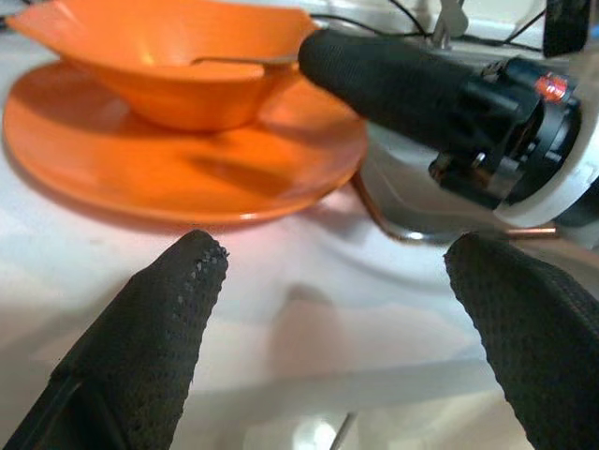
<question>Estimate the camera's range to the spot at pixel (47, 352). Use cm. Answer in a sentence.</question>
<answer>The spot at pixel (47, 352) sits 12.9 cm from the camera.</answer>
<question>Tell me if the spot at pixel (285, 274) is beyond 10 cm from the camera. Reply YES or NO.</question>
<answer>YES.</answer>
<question>What is the depth value of the spot at pixel (523, 157), in cm? Answer in a sentence.</question>
<answer>Looking through the camera, the spot at pixel (523, 157) is about 13.4 cm away.</answer>
<question>in the picture how much farther away the spot at pixel (243, 93) is than the spot at pixel (26, 295)
Use cm. Answer in a sentence.</question>
<answer>From the camera, the spot at pixel (243, 93) is more distant than the spot at pixel (26, 295) by 5.4 cm.</answer>
<question>camera to the spot at pixel (553, 142) distance pls
Use cm. Answer in a sentence.</question>
<answer>The estimated depth of the spot at pixel (553, 142) from the camera is 13.3 cm.</answer>
<question>How far is the spot at pixel (553, 142) located from the spot at pixel (96, 202), in cm? Answer in a sentence.</question>
<answer>The spot at pixel (553, 142) and the spot at pixel (96, 202) are 18.2 cm apart.</answer>
